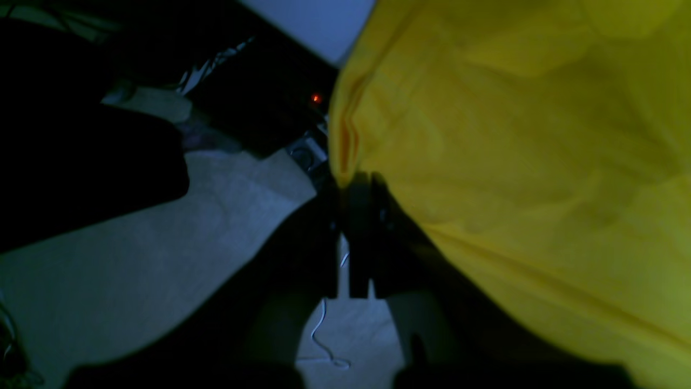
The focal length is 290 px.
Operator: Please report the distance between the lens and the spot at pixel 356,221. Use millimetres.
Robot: 92 mm or so.
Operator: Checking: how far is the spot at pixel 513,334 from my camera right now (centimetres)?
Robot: Close to 5.3 cm.
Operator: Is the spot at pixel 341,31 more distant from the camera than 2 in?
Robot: yes
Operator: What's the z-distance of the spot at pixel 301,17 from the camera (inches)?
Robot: The spot at pixel 301,17 sits about 5.6 in away.
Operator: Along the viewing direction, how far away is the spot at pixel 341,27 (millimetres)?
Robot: 144 mm or so.
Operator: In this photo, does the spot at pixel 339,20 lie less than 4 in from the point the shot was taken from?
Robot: no
